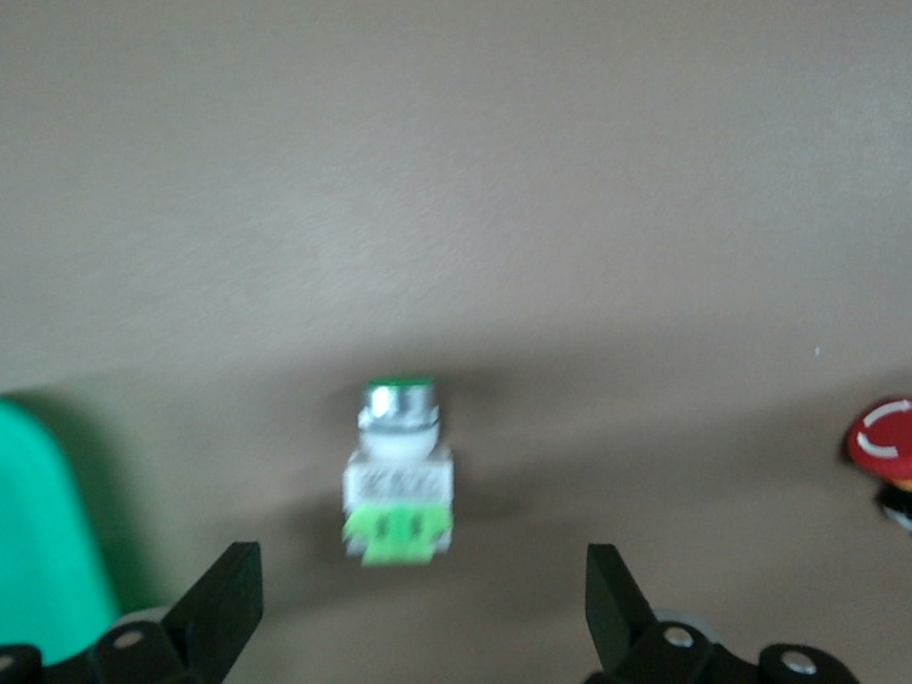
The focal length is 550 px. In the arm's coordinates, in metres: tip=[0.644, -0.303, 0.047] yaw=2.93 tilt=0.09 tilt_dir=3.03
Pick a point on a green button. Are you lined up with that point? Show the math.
Green button: pixel (399, 488)
Going straight down, the gripper lands at: (424, 529)
Offset right in the image ~ -0.007 m
Offset up in the image ~ 0.015 m
Image right, in the arm's axes = (cos(yaw), sin(yaw)) = (cos(2.93), sin(2.93)) = (-0.978, 0.210)
Image up, in the arm's axes = (-sin(yaw), cos(yaw)) = (-0.210, -0.978)
Move = offset right * image right + offset up * image up = -0.007 * (-0.978, 0.210) + 0.015 * (-0.210, -0.978) = (0.004, -0.016) m
New position = tip + move = (0.644, -0.303) + (0.004, -0.016) = (0.648, -0.319) m
Distance to move = sqrt(0.004**2 + (-0.016)**2) = 0.016 m
Lined up (within 0.02 m)? 0.016 < 0.02, so yes
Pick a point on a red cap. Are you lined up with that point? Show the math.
Red cap: pixel (884, 439)
Going straight down, the gripper lands at: (424, 529)
Offset right in the image ~ 0.179 m
Offset up in the image ~ 0.020 m
Image right, in the arm's axes = (cos(yaw), sin(yaw)) = (cos(2.93), sin(2.93)) = (-0.978, 0.210)
Image up, in the arm's axes = (-sin(yaw), cos(yaw)) = (-0.210, -0.978)
Move = offset right * image right + offset up * image up = 0.179 * (-0.978, 0.210) + 0.020 * (-0.210, -0.978) = (-0.179, 0.018) m
New position = tip + move = (0.644, -0.303) + (-0.179, 0.018) = (0.465, -0.285) m
Distance to move = sqrt((-0.179)**2 + 0.018**2) = 0.180 m
Lined up (within 0.02 m)? 0.180 >= 0.02, so no
